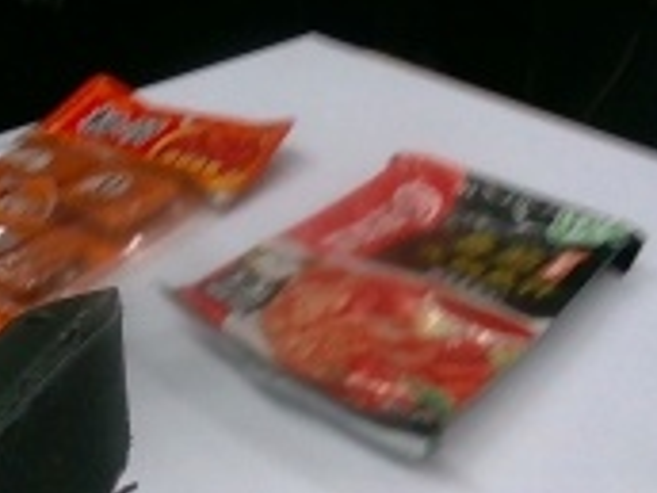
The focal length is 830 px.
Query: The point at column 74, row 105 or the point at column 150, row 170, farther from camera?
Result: the point at column 74, row 105
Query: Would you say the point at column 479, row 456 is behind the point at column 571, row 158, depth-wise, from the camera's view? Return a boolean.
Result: false
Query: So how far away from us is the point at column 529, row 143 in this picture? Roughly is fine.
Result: approximately 58 cm
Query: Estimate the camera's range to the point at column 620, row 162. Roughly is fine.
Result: approximately 55 cm
